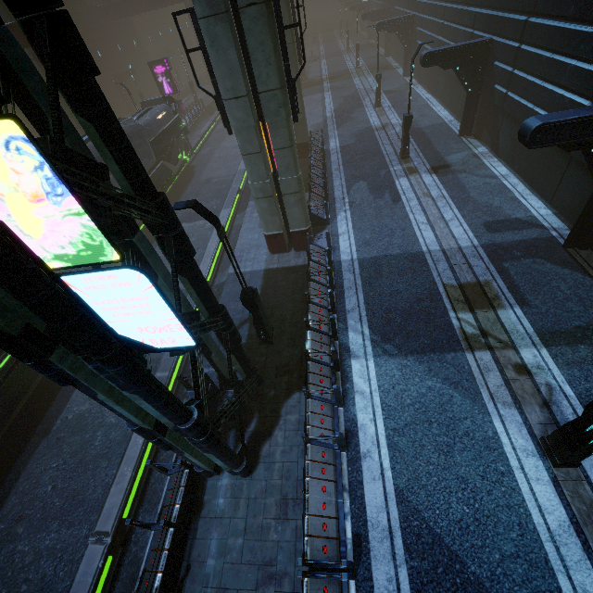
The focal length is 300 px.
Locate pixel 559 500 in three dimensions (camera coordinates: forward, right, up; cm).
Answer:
(655, 580, -451)

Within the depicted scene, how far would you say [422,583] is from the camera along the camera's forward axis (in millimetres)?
6047

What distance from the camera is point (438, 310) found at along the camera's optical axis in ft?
34.5

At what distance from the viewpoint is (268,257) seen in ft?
47.5

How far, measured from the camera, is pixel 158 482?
9.12 meters

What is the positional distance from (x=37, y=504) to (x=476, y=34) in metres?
30.4

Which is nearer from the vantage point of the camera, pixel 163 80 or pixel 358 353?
pixel 358 353

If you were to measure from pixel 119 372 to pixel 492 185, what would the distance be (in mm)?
17988

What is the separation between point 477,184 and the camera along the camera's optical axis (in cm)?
1546

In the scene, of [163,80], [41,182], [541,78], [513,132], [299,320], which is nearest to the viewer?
[41,182]

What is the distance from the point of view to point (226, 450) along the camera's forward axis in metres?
6.78

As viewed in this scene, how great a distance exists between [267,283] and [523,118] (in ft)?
47.7

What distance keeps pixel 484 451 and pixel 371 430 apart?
9.00ft

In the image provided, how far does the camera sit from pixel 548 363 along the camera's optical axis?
8.58 m

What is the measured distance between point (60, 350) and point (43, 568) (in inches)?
357

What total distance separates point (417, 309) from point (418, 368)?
2383mm

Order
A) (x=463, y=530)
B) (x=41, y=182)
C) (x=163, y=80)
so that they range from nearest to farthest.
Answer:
(x=41, y=182), (x=463, y=530), (x=163, y=80)

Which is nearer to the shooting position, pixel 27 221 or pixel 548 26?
pixel 27 221

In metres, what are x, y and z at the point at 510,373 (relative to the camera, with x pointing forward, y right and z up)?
(8.55, 6.19, -2.23)

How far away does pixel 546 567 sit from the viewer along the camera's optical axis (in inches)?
232

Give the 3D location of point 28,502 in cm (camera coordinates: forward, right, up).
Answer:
(962, -870, -669)

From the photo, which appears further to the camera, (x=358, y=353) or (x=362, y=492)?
(x=358, y=353)

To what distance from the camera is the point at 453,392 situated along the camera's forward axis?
8508 mm
